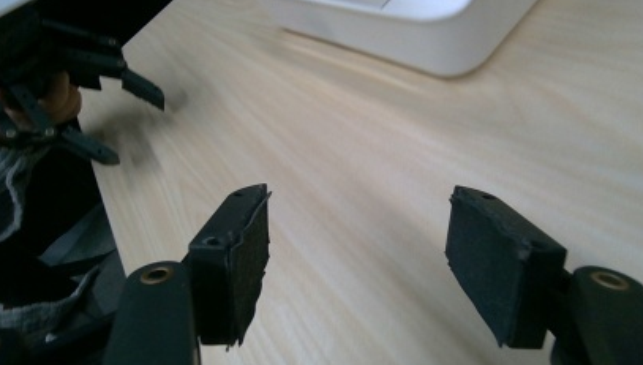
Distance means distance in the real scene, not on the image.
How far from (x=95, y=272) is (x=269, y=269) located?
1.194ft

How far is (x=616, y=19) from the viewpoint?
6.97 inches

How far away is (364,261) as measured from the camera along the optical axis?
6.85 inches

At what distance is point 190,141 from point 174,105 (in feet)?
0.233

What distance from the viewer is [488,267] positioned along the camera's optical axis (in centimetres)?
7.9

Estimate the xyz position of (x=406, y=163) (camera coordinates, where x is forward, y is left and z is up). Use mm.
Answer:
(191, -48, 11)

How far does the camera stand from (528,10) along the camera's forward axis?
204 millimetres

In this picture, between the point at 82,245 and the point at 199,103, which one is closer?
the point at 199,103

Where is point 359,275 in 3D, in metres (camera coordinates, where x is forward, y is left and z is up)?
(0.171, -0.019, -0.047)

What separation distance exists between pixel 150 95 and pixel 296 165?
0.560ft

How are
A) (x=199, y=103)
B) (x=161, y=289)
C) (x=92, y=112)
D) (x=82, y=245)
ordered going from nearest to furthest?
1. (x=161, y=289)
2. (x=199, y=103)
3. (x=92, y=112)
4. (x=82, y=245)

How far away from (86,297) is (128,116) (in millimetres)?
226

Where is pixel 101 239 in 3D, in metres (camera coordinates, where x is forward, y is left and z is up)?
(1.377, 0.884, -0.229)

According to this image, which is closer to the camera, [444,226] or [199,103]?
[444,226]

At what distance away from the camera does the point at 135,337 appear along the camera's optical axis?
0.051m

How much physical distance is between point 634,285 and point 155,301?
8.6 cm

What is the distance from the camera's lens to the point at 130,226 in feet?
0.914

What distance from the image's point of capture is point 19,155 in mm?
348

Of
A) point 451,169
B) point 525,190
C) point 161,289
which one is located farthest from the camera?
point 451,169

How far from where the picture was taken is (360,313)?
0.162m

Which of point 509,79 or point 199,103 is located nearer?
point 509,79

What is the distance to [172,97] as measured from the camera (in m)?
0.355

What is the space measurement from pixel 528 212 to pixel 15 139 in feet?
1.128
